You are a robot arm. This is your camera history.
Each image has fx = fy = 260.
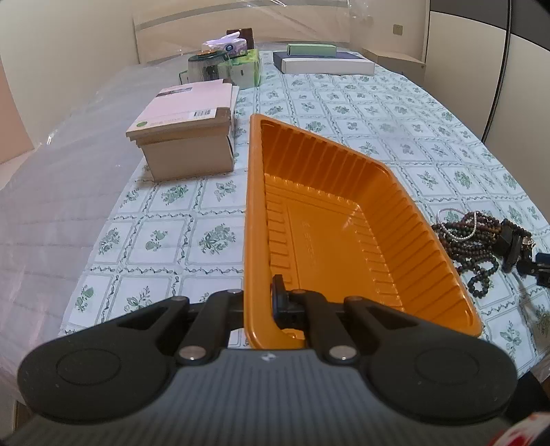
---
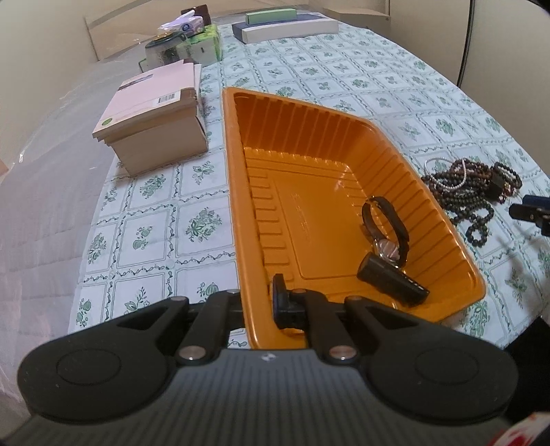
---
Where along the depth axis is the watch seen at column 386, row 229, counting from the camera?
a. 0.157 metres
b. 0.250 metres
b.

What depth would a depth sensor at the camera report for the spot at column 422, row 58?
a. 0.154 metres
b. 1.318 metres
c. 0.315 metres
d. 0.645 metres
b.

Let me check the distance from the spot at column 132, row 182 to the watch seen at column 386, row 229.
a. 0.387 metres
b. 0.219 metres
a.

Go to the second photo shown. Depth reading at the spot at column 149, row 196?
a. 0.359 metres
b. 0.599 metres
a.

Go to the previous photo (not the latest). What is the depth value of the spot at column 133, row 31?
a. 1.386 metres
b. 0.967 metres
a.

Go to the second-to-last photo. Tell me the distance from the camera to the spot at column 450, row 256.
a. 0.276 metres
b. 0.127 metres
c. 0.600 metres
a.

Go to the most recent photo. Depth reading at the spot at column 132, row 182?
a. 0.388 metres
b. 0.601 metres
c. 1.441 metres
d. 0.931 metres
a.

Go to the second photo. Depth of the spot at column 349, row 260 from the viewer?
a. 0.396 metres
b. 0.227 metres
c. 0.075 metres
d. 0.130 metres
b.

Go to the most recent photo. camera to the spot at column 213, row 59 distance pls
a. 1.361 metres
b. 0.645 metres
b.

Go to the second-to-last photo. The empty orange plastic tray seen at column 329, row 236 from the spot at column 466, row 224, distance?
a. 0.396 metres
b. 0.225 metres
b.

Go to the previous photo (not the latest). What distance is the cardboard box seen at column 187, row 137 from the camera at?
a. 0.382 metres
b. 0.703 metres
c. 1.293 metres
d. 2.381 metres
a.

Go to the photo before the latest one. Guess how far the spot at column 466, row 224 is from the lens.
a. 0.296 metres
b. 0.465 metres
a.

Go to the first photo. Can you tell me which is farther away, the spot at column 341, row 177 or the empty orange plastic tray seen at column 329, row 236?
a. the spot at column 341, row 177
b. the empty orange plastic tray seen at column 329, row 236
a.

